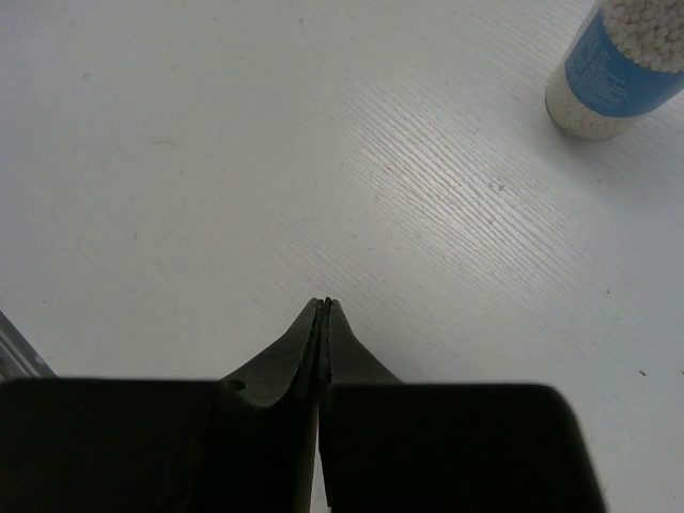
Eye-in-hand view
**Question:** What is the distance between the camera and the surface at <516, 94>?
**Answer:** 0.272 meters.

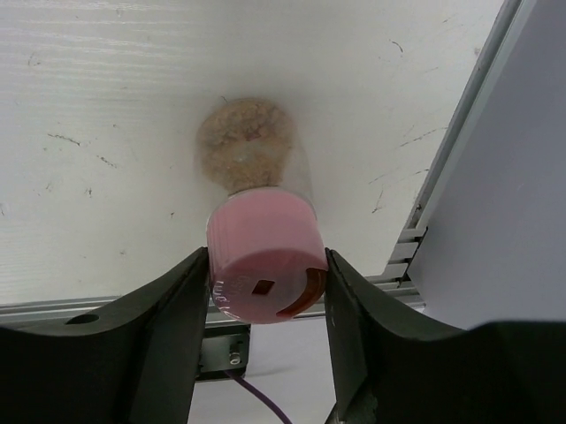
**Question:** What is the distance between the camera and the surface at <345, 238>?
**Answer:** 0.284 meters.

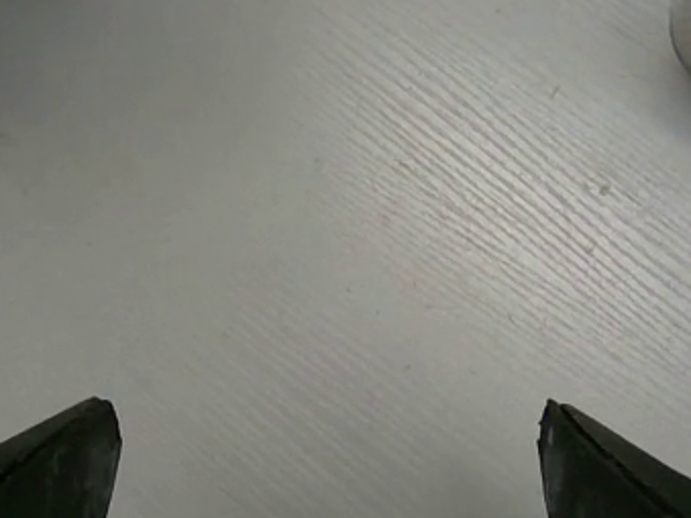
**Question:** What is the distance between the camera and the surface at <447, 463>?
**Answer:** 0.292 meters.

